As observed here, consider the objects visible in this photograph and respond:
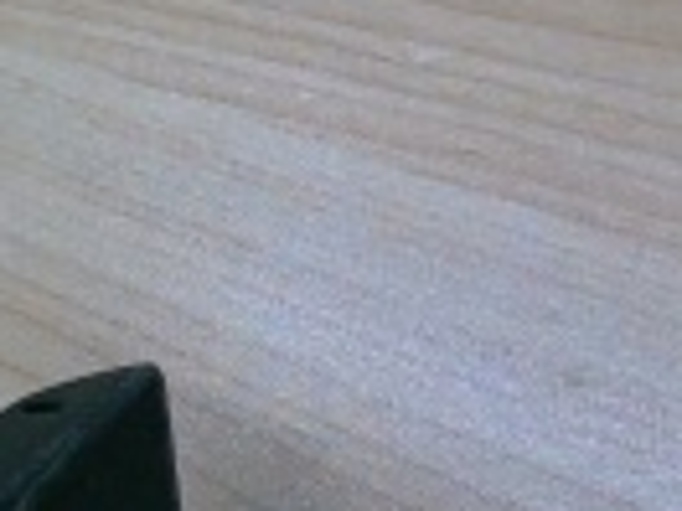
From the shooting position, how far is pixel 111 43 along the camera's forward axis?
141 mm

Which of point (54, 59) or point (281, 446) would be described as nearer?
point (281, 446)

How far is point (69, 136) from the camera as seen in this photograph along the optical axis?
0.440ft

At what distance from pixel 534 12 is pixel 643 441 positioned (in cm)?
5.6

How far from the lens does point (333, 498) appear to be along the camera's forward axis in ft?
0.34

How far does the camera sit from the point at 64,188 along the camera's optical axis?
13.0 cm

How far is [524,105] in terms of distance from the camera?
12.7cm

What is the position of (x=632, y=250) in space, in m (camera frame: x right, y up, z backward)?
(0.030, 0.001, -0.114)

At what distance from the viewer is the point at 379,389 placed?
0.11 meters

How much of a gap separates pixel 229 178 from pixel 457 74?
0.03m

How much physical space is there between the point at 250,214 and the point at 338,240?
0.033 feet

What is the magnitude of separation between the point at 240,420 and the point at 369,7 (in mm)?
54

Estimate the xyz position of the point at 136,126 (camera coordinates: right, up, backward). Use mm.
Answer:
(-22, 14, -133)

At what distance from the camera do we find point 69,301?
0.400ft

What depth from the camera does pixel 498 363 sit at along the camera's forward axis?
110 millimetres

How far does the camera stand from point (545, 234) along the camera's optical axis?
0.384 feet

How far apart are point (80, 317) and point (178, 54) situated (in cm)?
3.5

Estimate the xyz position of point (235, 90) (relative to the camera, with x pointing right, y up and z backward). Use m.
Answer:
(-0.011, 0.018, -0.134)

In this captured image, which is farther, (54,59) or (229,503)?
(54,59)
